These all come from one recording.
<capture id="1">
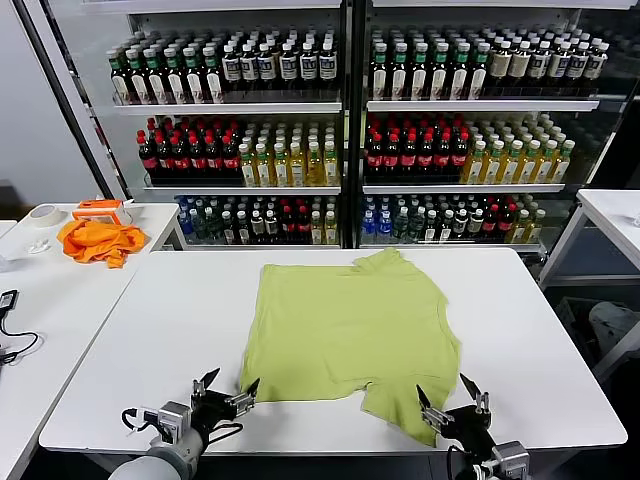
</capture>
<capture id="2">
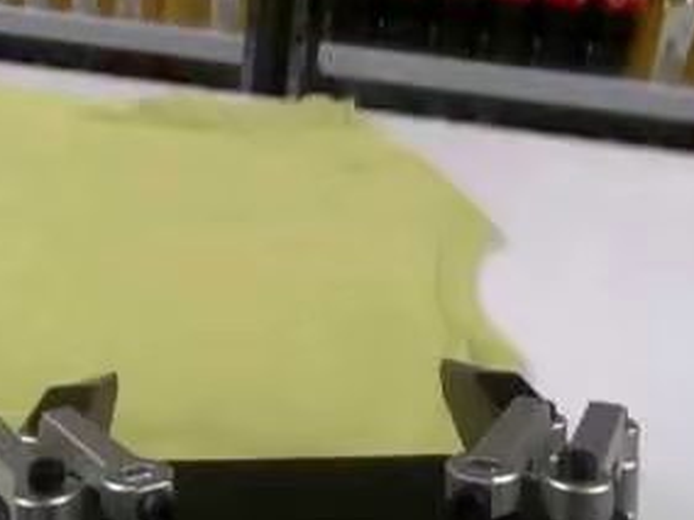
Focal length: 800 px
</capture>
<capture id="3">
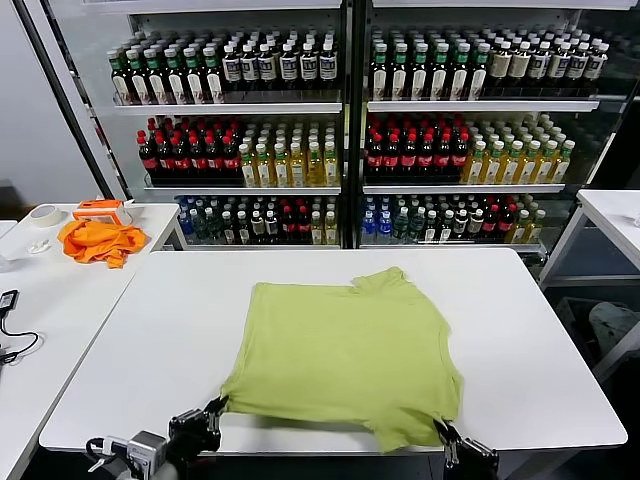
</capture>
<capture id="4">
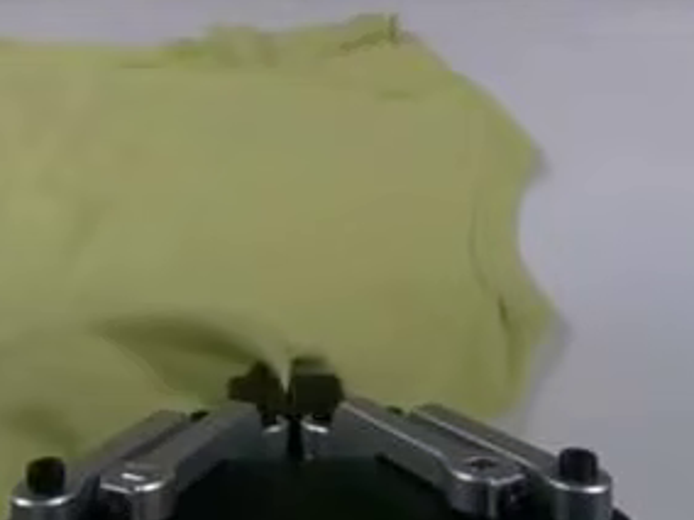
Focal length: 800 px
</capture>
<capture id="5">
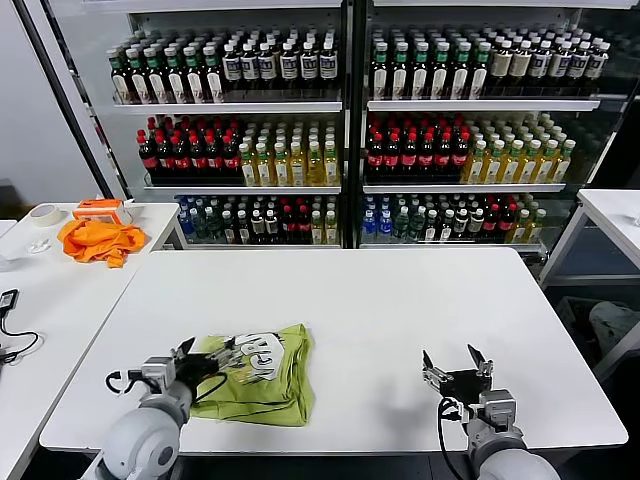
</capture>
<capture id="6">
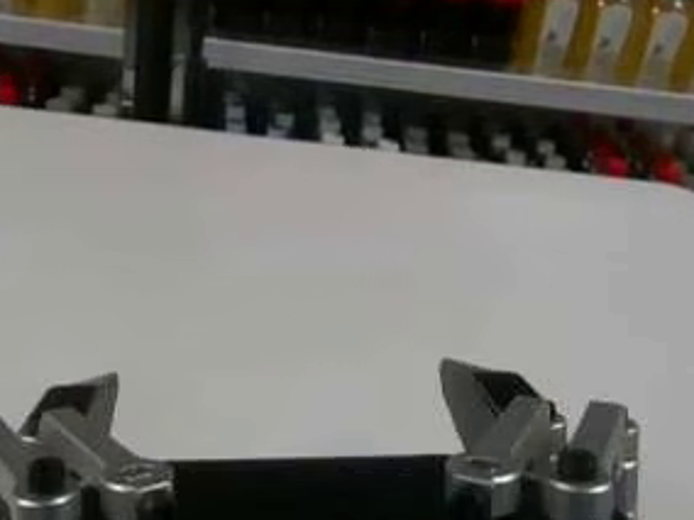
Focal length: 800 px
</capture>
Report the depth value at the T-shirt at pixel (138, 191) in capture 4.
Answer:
0.43 m
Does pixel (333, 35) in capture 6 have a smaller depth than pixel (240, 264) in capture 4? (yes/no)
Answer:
no
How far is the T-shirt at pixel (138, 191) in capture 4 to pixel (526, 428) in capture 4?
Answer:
0.24 m
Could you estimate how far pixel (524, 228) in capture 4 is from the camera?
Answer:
0.42 m
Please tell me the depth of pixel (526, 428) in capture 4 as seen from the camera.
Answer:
0.31 m
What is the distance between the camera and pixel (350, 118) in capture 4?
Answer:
0.50 m
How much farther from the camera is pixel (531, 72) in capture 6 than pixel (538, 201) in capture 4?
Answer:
0.69 m
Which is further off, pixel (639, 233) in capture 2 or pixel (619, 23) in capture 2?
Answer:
pixel (619, 23) in capture 2
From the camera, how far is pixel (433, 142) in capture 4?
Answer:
0.48 m
